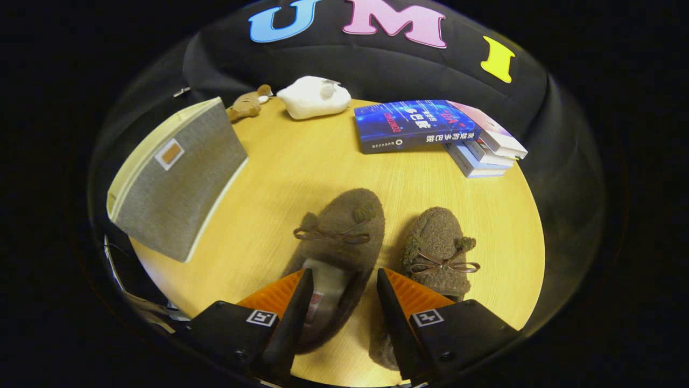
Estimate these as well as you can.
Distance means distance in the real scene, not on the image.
> Tell me the distance between point (293,318) and point (280,126).
0.481 metres
> Point (379,102) is how far from the camera?
0.567 metres
> Which of point (379,308) or point (293,318) is the shorter distance from the camera?
point (293,318)
> What distance separates point (203,224) from the camera?
0.235 metres
> Between point (292,317) and point (203,224), how far is it?
0.283 metres
> Tell me the distance from the viewpoint to point (280,126).
0.412 metres
> If I drew a straight line from point (379,102) to point (220,273), how long would it be?
0.737 metres
